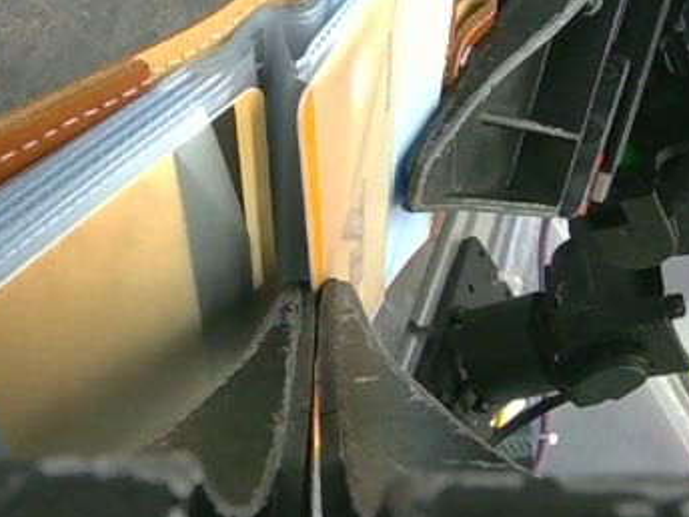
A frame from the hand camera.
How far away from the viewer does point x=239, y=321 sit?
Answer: 0.138 m or so.
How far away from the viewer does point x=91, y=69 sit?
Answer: 0.380 m or so.
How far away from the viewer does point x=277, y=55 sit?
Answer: 0.125 m or so.
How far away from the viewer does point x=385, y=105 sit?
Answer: 0.167 m or so.
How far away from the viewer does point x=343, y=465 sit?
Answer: 0.075 m or so.
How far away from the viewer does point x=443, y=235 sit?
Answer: 0.616 m or so.
